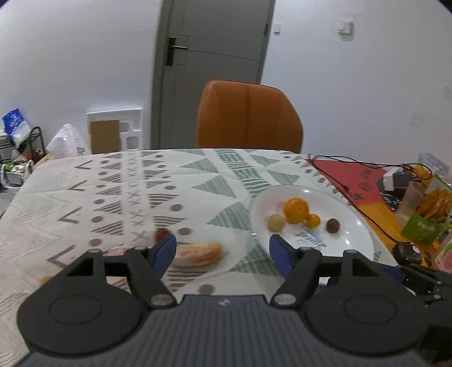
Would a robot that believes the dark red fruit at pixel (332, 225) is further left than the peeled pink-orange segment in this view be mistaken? yes
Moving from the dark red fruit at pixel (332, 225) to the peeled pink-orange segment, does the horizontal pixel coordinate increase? no
